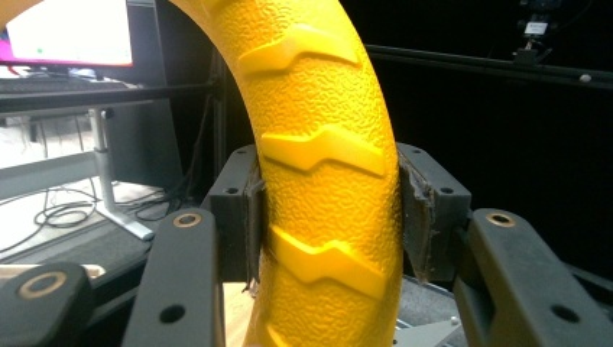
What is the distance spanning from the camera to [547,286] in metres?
0.056

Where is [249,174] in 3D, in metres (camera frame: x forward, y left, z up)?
(0.089, 0.016, 0.000)

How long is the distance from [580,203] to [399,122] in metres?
0.531

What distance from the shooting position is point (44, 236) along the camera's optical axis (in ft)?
4.978

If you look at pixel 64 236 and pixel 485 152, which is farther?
pixel 64 236

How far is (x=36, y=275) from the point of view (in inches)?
2.28

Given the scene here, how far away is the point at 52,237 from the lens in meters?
1.517

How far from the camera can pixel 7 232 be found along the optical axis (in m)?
1.524

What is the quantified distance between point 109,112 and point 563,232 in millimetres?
2074

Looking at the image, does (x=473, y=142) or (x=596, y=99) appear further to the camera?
(x=473, y=142)

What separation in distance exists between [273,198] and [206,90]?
136.9 cm

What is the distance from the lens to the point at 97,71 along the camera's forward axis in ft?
4.862

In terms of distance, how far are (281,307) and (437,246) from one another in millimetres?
46

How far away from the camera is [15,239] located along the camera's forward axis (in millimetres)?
1480

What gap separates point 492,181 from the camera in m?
0.934

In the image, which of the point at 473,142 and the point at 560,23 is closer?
the point at 560,23

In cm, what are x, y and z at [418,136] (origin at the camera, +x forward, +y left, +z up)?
(100.3, -35.8, 11.9)
